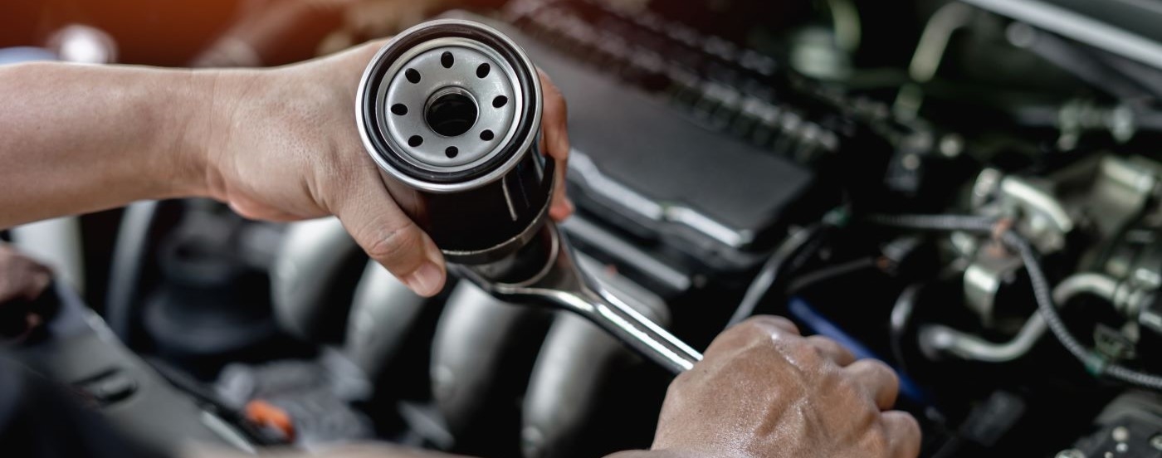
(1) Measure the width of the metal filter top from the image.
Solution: 3 inches
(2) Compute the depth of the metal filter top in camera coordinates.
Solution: 26 inches
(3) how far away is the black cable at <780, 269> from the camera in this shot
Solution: 32 inches
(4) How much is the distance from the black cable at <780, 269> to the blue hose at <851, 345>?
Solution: 2 inches
